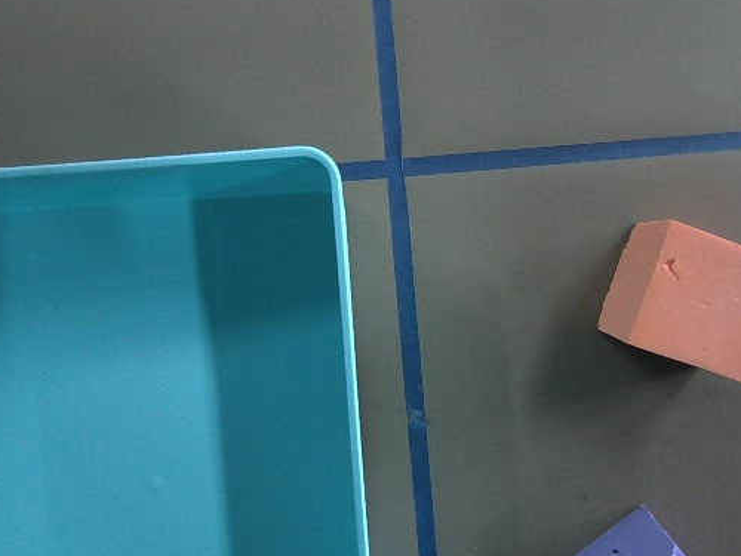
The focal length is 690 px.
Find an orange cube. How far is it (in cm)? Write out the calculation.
Pixel: (697, 300)
Edges: (673, 359), (717, 237)
Size in pixels = sqrt((717 - 673)^2 + (359 - 237)^2) = 130 px
Physical size: about 6.0 cm
Depth = focal length * physical size / size in pixels = 690 * 6.0 / 130 = 31.8 cm
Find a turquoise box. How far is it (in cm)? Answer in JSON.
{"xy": [148, 384], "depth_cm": 36.7}
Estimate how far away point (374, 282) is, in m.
0.37
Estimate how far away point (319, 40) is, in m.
0.36
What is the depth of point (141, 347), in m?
0.37
